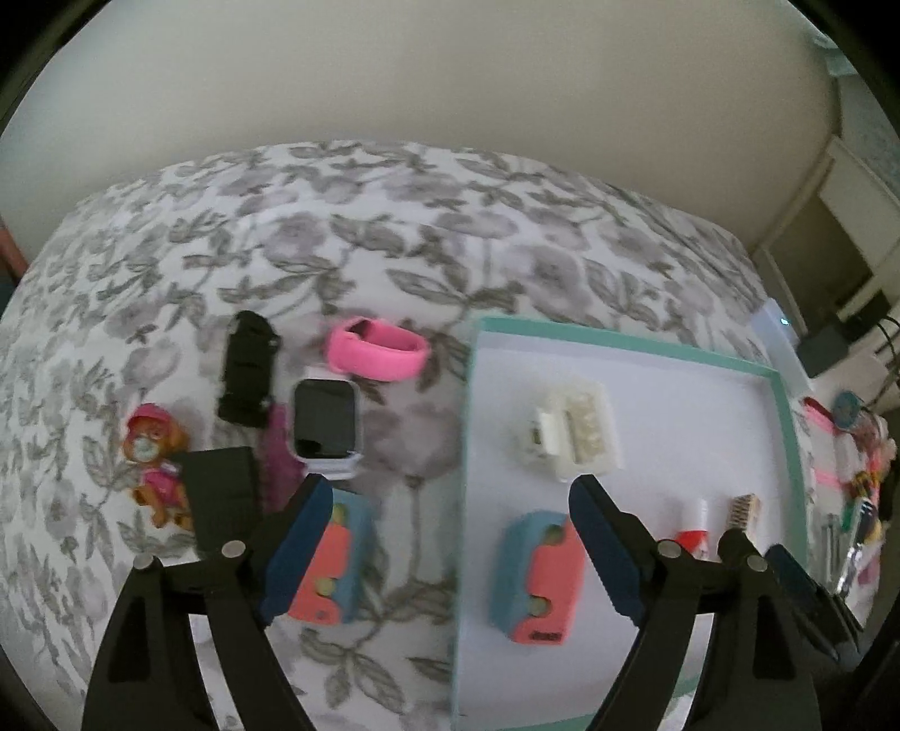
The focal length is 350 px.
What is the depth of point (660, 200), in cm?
38.1
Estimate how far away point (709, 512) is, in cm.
18.1
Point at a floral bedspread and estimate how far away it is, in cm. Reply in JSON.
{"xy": [429, 239], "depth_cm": 25.3}
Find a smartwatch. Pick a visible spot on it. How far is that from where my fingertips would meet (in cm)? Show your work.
Where the fingertips would meet: at (447, 476), depth ≈ 13.1 cm
Smartwatch: at (370, 348), depth ≈ 16.1 cm
Forward = object depth − fingertip depth = 16.1 − 13.1 = 3.0 cm
Right of the fingertips ≈ -3.7 cm
Down from the fingertips ≈ -5.3 cm
Straight-line distance = √(forward² + right² + down²) = √(3.0² + (-3.7)² + (-5.3)²) = 7.1 cm
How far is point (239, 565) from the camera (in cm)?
6.2
